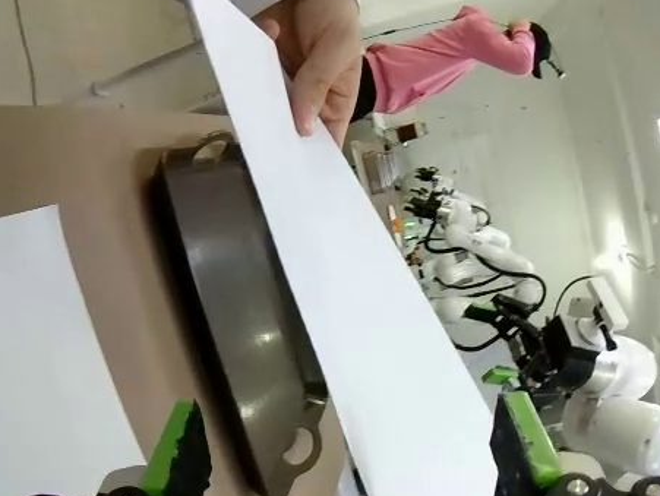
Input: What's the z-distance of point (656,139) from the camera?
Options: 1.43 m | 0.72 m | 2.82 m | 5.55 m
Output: 2.82 m
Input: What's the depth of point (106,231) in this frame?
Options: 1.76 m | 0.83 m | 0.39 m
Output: 0.39 m
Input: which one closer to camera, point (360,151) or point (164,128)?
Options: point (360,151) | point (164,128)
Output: point (164,128)
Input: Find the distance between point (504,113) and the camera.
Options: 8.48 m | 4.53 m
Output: 4.53 m
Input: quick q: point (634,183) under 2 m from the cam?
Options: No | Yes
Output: No
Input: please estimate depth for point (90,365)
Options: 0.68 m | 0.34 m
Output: 0.34 m
